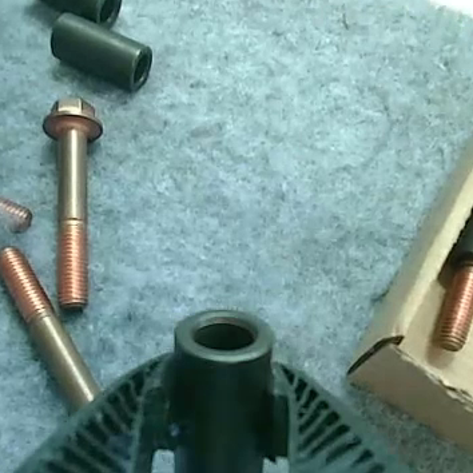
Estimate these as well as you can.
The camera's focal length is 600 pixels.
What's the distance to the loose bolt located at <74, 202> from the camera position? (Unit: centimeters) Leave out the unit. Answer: 20.4
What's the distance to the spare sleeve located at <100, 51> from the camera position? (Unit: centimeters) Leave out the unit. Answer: 22.3
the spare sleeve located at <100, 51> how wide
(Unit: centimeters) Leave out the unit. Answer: 1.8
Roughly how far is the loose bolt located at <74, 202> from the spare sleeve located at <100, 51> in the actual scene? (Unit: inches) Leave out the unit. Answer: 2.4
